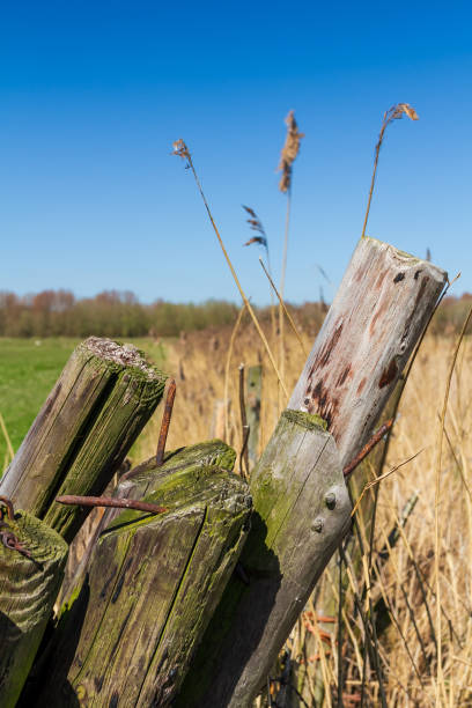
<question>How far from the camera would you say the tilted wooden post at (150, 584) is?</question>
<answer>81.1 cm</answer>
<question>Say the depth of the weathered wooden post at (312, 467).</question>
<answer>89.3 cm</answer>
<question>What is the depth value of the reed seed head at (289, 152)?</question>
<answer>181.3 cm</answer>
